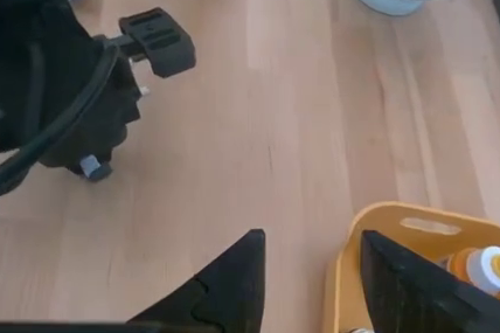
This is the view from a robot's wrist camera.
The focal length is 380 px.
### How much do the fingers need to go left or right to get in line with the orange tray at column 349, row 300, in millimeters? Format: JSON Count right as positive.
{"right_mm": 51}

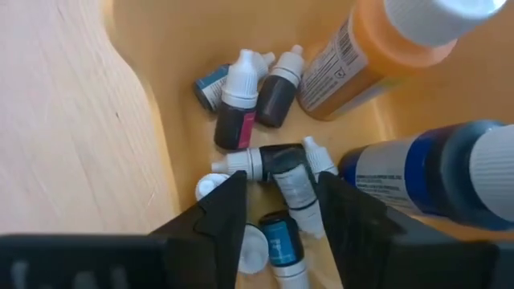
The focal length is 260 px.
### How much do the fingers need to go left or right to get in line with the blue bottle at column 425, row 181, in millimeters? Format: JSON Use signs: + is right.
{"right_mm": 47}

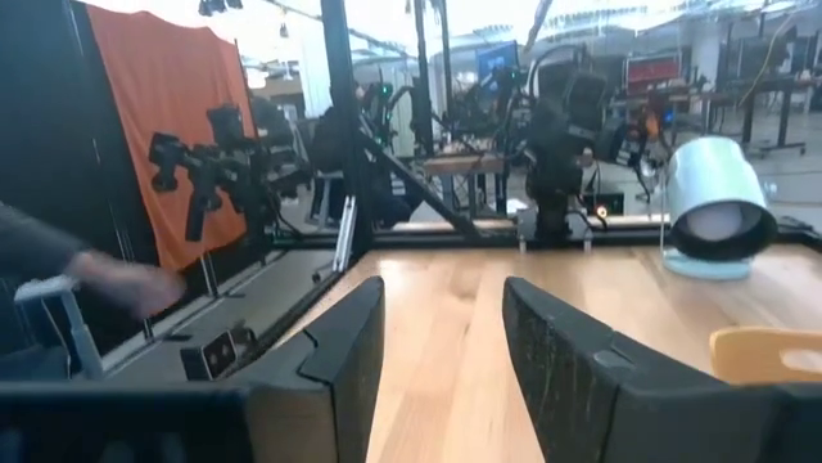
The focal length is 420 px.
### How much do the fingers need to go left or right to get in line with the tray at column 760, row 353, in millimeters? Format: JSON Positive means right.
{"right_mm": 243}

